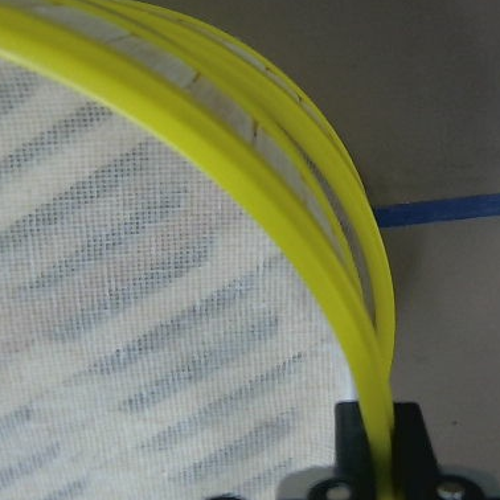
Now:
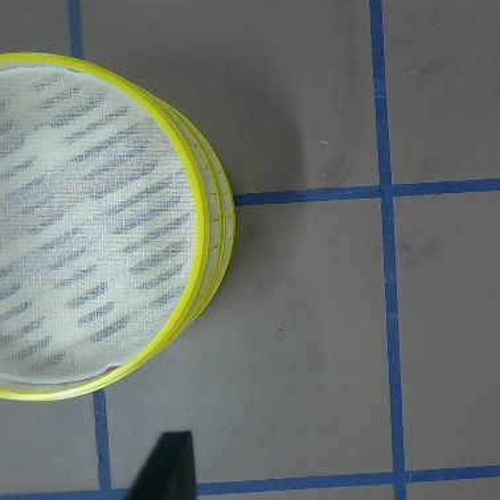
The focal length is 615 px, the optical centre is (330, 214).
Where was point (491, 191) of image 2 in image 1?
out of view
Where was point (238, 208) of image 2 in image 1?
[380, 231]
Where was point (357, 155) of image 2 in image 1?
out of view
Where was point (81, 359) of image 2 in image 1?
out of view
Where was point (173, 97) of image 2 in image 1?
[243, 17]
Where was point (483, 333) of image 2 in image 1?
out of view
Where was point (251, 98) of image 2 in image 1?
[406, 13]
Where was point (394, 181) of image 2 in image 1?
out of view
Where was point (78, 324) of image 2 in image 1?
out of view
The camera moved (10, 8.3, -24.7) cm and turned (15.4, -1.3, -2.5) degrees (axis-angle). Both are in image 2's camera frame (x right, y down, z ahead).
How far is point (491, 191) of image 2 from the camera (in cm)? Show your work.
Same point in image 1: out of view, so can't triangulate
Depth by eye: about 50.0 cm
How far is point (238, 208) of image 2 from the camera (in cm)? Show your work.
Same point in image 1: (380, 231)
Lens distortion: small
Without the rotation = (380, 231) rotated by (-15.4, 1.3, 2.5) degrees = (392, 405)
Shift in y = 405 - 208 = 197 px
Pixels from centre = 405 - 214 = 191 px
Depth = (focal length * move down - pixels from centre * move ahead) / shift = (615 * 8.3 - 191 * (-24.7)) / 197 = (5104.5 - (-4717.7)) / 197 = 9822.2 / 197 = 49.9 cm
